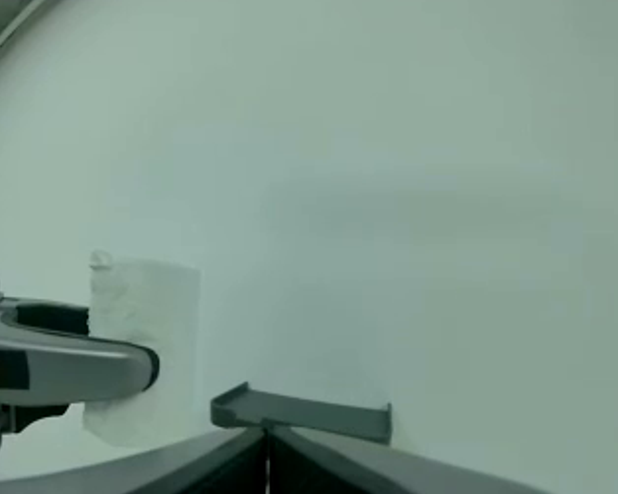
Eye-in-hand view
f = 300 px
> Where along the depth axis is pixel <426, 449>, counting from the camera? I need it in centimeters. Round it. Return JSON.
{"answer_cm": 27}
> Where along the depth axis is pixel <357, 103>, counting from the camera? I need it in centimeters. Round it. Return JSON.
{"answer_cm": 37}
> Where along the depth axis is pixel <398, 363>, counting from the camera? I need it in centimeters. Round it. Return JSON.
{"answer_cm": 30}
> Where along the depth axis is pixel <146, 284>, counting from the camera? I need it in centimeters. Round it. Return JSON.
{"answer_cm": 13}
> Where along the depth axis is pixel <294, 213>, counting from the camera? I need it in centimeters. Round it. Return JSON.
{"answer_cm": 36}
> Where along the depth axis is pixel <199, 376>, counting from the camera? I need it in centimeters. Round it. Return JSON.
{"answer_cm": 35}
